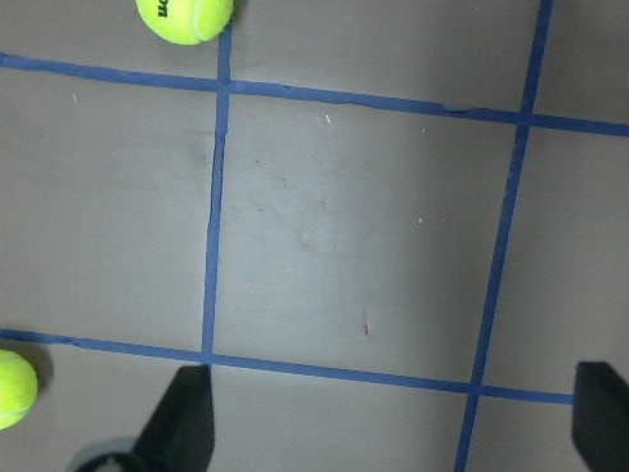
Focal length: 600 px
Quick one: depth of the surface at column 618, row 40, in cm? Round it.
44 cm

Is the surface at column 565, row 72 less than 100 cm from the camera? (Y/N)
Y

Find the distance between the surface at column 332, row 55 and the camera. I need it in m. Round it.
0.47 m

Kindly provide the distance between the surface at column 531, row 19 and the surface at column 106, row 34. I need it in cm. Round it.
33 cm

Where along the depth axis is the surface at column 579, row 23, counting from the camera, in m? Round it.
0.44 m

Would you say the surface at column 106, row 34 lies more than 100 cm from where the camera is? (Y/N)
N

